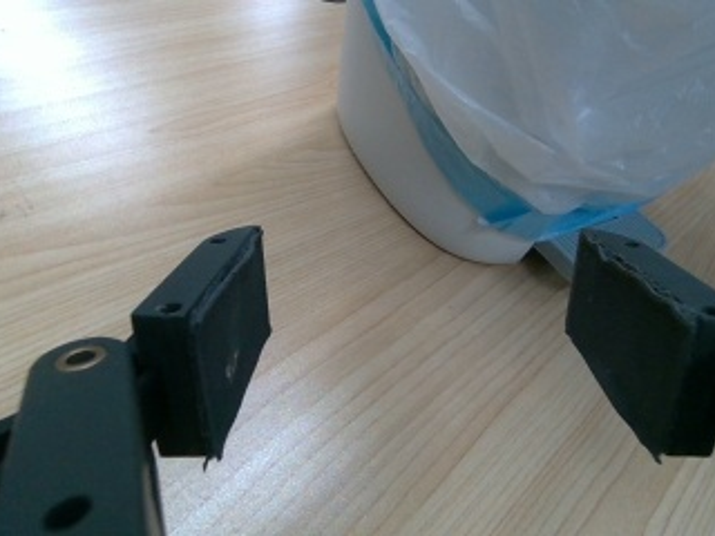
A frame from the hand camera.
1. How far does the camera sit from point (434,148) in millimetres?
211 millimeters
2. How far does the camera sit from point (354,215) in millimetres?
259 millimeters
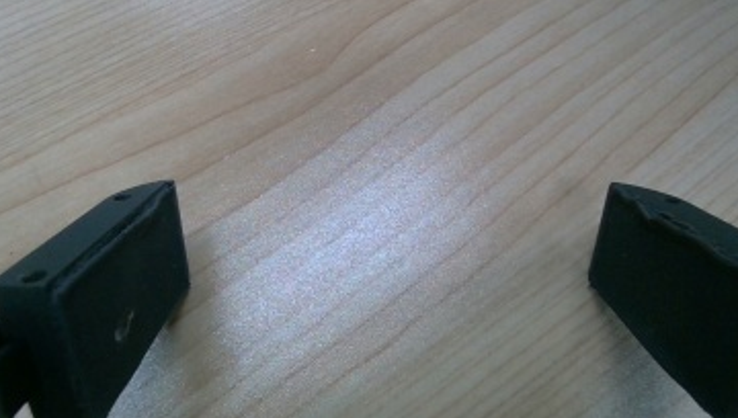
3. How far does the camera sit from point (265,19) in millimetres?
126 millimeters
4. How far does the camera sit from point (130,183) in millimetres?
104 millimeters
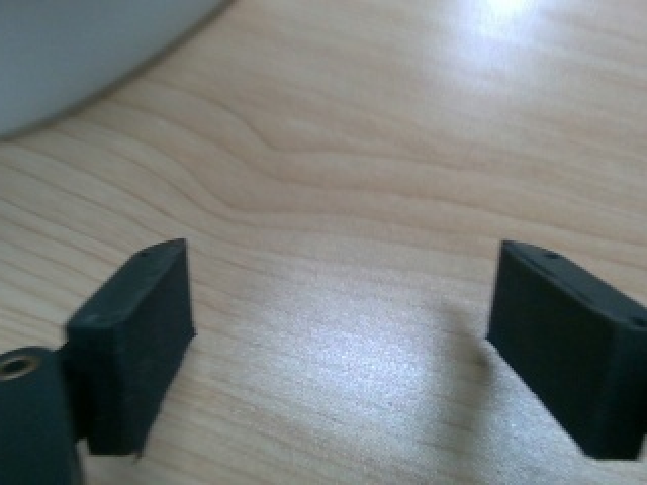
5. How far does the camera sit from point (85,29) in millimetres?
124 millimeters
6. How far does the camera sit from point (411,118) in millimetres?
148 millimeters
